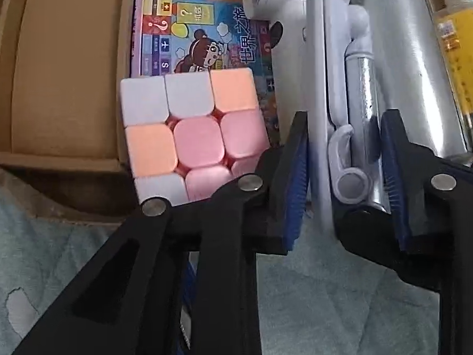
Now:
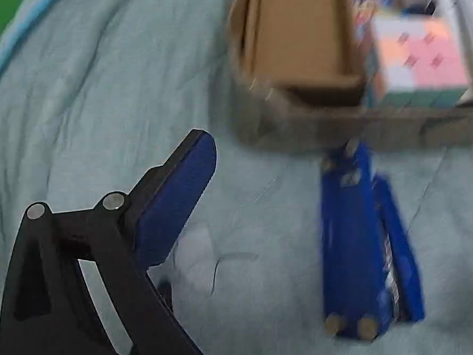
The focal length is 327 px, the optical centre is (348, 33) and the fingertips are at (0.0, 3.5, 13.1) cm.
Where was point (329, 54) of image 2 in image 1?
[95, 101]
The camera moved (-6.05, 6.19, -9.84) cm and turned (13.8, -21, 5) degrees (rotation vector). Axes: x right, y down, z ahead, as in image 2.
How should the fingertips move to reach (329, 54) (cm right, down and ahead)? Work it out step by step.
Match in image 1: (95, 101)
Lens distortion: too large to triangulate
Estimated depth ~ 25.6 cm
Right of the camera = (x - centre x) * depth / focal length = (329 - 348) * 25.6 / 327 = -1.5 cm
Down from the camera = (y - centre y) * depth / focal length = (54 - 33) * 25.6 / 327 = 1.6 cm
Offset = (right, down, depth) - fingertips = (-1.5, 1.6, 25.6) - (0.0, 3.5, 13.1) = (-1.5, -1.9, 12.5) cm
Would closing now pinch that exact spot? no
